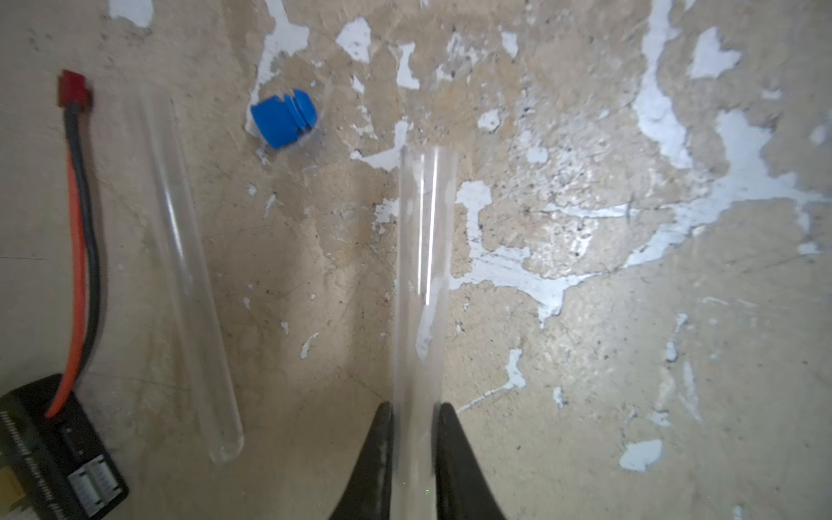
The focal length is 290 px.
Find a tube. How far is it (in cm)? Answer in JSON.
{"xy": [148, 107], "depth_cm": 12.5}
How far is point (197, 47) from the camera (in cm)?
12.1
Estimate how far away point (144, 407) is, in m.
0.140
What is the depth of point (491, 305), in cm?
11.8
